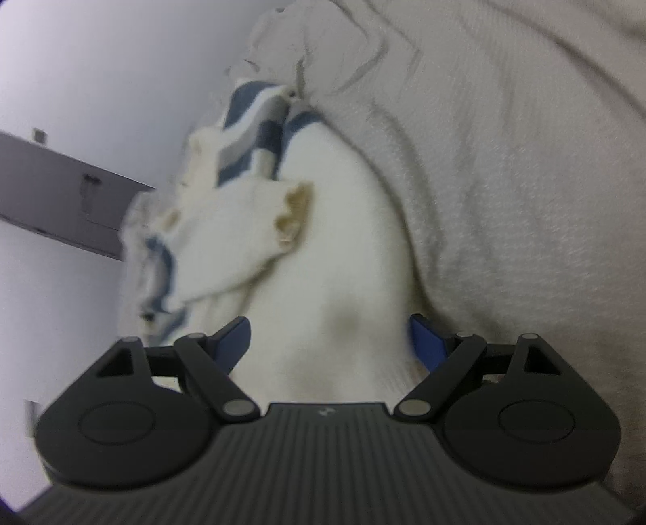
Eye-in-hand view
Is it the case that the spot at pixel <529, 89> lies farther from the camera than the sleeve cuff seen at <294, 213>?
no
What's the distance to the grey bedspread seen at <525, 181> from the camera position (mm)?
approximately 149 mm
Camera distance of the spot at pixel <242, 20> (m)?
approximately 0.868 m
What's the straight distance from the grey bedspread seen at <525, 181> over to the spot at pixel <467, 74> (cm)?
approximately 11.4 cm
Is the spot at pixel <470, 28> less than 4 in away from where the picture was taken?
no
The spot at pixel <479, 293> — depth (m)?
approximately 0.160 m
